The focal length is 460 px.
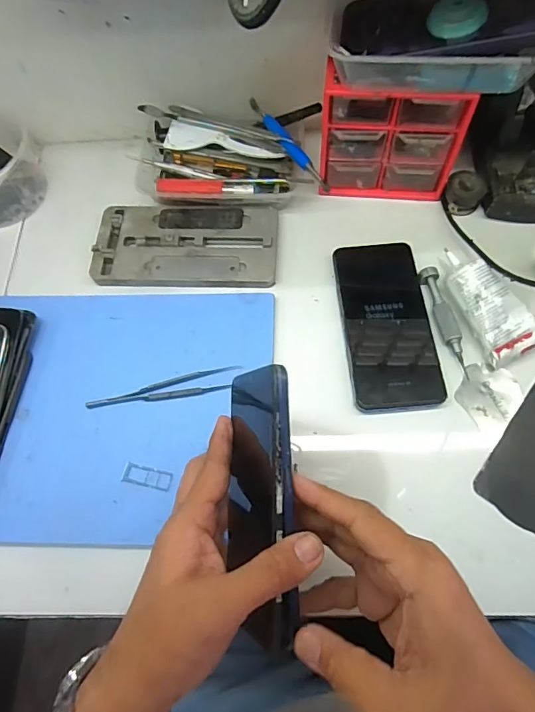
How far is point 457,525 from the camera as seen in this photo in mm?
348

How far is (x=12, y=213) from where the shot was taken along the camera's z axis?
1.617ft

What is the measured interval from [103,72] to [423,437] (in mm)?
492

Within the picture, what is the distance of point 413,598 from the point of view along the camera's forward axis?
231mm

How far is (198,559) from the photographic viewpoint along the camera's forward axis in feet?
0.845

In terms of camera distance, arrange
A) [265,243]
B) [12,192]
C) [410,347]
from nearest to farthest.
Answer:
[410,347], [265,243], [12,192]

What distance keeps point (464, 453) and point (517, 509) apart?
5.4 cm

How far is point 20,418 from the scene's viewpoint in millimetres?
397

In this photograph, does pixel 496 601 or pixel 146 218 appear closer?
pixel 496 601

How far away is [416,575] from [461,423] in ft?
0.573

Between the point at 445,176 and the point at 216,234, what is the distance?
0.228 metres

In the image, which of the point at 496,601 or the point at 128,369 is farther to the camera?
the point at 128,369

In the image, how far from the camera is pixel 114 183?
0.520 metres

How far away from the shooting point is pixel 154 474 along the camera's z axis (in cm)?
37.1

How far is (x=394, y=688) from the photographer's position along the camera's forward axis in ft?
0.704

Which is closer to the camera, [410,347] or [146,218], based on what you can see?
[410,347]

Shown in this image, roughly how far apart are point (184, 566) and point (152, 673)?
49 mm

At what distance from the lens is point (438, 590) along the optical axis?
0.231 meters

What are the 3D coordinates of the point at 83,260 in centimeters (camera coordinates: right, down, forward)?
(-18.7, -9.7, 47.1)

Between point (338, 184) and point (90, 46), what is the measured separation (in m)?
0.293

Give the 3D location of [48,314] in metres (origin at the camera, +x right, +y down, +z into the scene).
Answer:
(-0.204, -0.039, 0.431)

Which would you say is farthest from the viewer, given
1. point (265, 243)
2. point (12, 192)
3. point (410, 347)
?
point (12, 192)

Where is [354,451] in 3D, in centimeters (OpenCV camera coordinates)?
(7.0, 7.7, 37.5)
